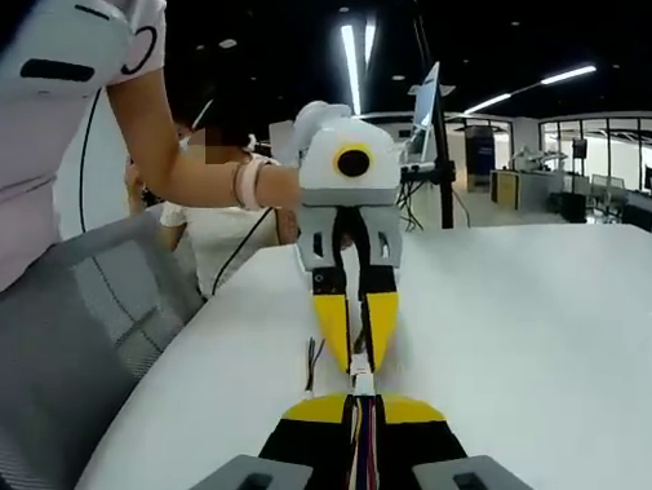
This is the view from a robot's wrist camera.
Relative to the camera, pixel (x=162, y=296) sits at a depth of 32.1 centimetres.
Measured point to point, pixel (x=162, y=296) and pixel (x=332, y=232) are 26.8 centimetres apart.
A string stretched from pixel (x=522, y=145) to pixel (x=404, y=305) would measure 658.6 centimetres.
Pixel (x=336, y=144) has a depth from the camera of 18.1 centimetres.
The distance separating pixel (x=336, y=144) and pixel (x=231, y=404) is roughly 21.5 centimetres.
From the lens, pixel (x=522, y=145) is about 470.9 centimetres away.
